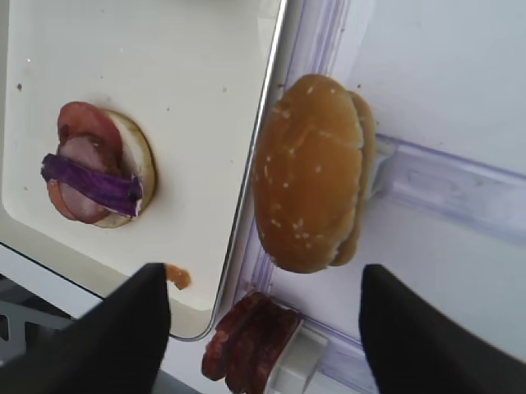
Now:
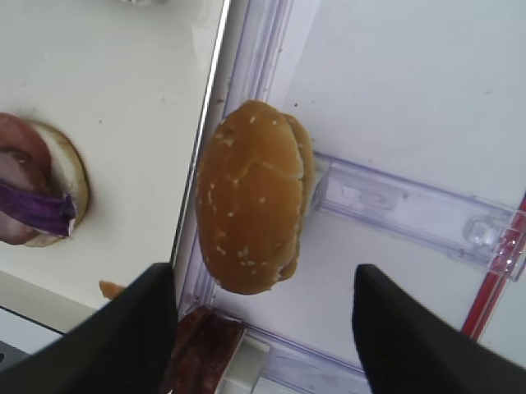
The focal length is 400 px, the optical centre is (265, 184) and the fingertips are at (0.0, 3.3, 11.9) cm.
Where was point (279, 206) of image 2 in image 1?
[335, 175]
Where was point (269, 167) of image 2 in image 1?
[326, 135]
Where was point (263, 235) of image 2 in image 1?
[319, 206]
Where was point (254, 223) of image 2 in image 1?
[309, 193]
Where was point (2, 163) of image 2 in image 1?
[78, 146]
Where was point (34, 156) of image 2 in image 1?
[107, 140]
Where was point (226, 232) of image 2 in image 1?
[281, 204]
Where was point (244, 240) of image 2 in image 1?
[299, 211]
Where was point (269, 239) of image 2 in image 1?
[325, 210]
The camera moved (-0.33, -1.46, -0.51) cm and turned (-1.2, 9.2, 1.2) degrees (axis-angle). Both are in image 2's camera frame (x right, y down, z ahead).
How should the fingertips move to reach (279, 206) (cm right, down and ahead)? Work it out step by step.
Match in image 1: (335, 175)
Lens distortion: small
With the camera's turn undone = (335, 175) rotated by (1.2, -9.2, -1.2) degrees = (270, 166)
Parallax in y = 166 - 206 = -40 px
Pixels from centre = 166 - 184 = -18 px
Depth = (focal length * move down - pixels from centre * move ahead) / parallax = (400 * (-1.46) - (-18) * (-0.51)) / (-40) = (-584 - 9.18) / (-40) = -593.18 / (-40) = 14.8 cm
Right of the camera = (x - centre x) * depth / focal length = (279 - 265) * 14.8 / 400 = 0.5 cm
Down from the camera = (y - centre y) * depth / focal length = (206 - 184) * 14.8 / 400 = 0.8 cm
From the fingertips = (right, down, depth) - fingertips = (0.5, 0.8, 14.8) - (0.0, 3.3, 11.9) = (0.5, -2.5, 2.9) cm
Between the fingers? no
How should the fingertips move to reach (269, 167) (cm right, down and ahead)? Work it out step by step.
Match in image 1: (326, 135)
Lens distortion: small
With the camera's turn undone = (326, 135) rotated by (1.2, -9.2, -1.2) degrees = (260, 126)
Parallax in y = 126 - 167 = -41 px
Pixels from centre = 126 - 184 = -58 px
Depth = (focal length * move down - pixels from centre * move ahead) / parallax = (400 * (-1.46) - (-58) * (-0.51)) / (-41) = (-584 - 29.58) / (-41) = -613.58 / (-41) = 15.0 cm
Right of the camera = (x - centre x) * depth / focal length = (269 - 265) * 15.0 / 400 = 0.1 cm
Down from the camera = (y - centre y) * depth / focal length = (167 - 184) * 15.0 / 400 = -0.6 cm
From the fingertips = (right, down, depth) - fingertips = (0.1, -0.6, 15.0) - (0.0, 3.3, 11.9) = (0.1, -3.9, 3.1) cm
Between the fingers? no
